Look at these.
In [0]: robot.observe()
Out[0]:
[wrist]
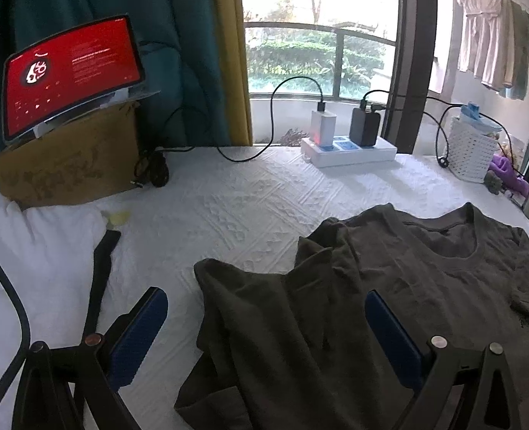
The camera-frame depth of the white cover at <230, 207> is 294 millimetres.
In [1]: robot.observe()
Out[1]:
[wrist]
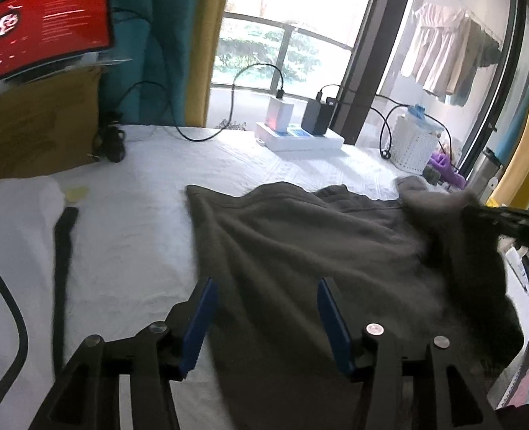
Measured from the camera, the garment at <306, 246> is 216 millimetres away.
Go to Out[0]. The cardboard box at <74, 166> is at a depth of 249 millimetres.
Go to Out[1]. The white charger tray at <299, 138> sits 412 millimetres from the camera.
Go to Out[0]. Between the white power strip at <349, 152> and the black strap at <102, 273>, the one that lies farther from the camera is the white power strip.
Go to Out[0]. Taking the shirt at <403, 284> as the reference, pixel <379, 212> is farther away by 69 millimetres.
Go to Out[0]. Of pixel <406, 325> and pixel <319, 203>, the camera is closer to pixel <406, 325>.
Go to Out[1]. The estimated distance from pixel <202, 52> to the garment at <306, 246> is 324 millimetres.
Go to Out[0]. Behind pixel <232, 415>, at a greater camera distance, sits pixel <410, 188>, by 242 millimetres.
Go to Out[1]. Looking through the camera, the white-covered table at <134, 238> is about 192 millimetres away.
